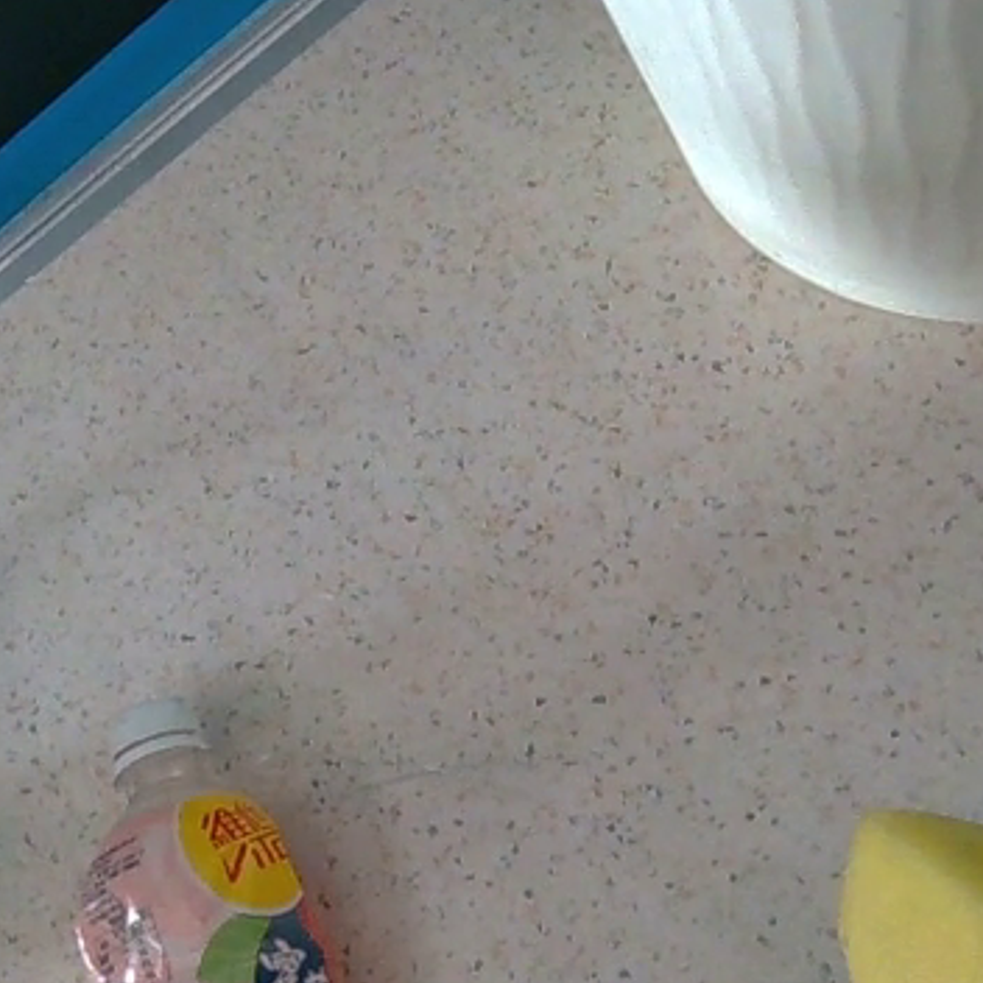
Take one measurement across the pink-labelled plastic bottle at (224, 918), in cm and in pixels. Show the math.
Actual span ≈ 6.6 cm
Edges: (85, 957), (303, 896)
Span in pixels = √((303 − 85)² + (957 − 896)²) = 226 px
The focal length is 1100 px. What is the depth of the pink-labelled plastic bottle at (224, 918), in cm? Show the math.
Depth = focal length × actual span / span in pixels = 1100 × 6.6 / 226 = 32.1 cm
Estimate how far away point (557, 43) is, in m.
0.423
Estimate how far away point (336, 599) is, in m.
0.387
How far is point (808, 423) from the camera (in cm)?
33.6
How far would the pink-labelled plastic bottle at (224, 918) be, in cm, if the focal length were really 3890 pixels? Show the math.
Depth = focal length × actual span / span in pixels = 3890 × 6.6 / 226 = 113.6 cm
